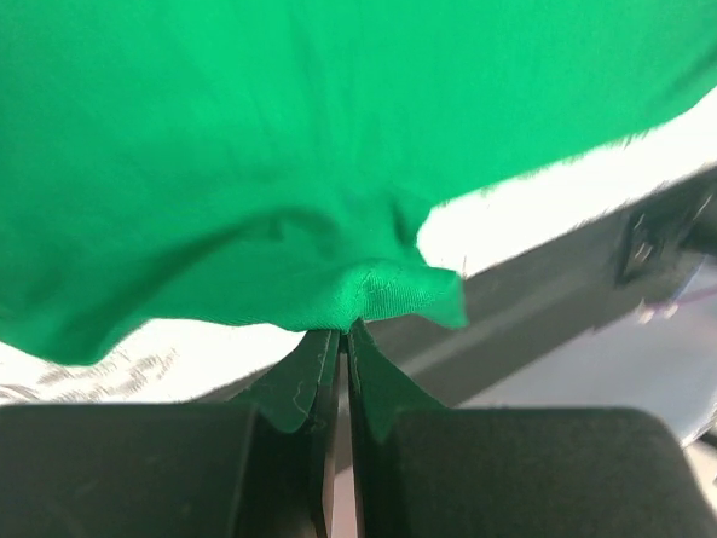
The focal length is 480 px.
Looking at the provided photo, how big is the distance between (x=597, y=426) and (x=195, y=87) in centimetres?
17.6

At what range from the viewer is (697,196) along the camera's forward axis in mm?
406

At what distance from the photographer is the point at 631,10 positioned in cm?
26.9

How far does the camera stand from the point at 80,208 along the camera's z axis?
170mm

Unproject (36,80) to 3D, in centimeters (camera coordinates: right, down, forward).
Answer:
(-10.2, -6.0, 14.5)

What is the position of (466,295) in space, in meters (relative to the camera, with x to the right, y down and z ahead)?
(0.071, 0.017, 0.314)

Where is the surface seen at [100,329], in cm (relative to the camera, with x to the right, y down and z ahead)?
(-10.6, 2.5, 19.2)

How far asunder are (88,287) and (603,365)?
0.469m

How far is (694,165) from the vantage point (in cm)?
38.8

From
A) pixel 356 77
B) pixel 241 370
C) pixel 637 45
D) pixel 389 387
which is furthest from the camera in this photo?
pixel 637 45

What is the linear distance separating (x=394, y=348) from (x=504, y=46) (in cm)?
18.1

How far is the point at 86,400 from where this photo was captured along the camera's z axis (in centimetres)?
21.6

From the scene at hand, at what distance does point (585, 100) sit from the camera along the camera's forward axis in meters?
0.285

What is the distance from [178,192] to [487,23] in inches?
6.41

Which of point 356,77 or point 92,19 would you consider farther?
point 356,77

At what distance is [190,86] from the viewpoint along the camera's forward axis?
170mm

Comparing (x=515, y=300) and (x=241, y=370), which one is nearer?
(x=241, y=370)

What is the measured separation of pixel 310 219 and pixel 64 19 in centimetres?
11.9

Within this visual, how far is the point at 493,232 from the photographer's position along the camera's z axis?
0.982 ft

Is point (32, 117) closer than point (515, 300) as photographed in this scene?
Yes

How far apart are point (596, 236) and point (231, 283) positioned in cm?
28.3

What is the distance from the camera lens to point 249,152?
19.3 cm

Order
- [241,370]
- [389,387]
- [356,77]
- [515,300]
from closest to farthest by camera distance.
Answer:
[389,387], [356,77], [241,370], [515,300]
